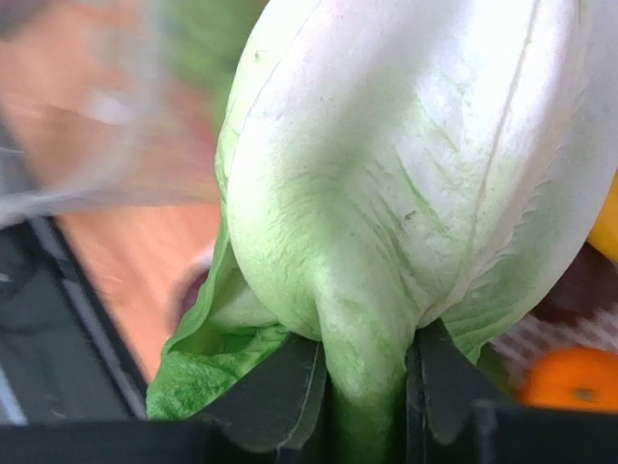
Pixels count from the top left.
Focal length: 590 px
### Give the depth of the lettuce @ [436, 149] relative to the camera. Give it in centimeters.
Around 11 centimeters.

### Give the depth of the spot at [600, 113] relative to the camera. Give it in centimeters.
Around 12 centimeters.

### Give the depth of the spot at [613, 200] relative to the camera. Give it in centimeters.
Around 28 centimeters.

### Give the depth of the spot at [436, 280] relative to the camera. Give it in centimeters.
Around 11 centimeters.

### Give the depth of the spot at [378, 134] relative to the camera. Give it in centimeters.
Around 11 centimeters.

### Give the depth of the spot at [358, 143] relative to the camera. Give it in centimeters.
Around 11 centimeters.

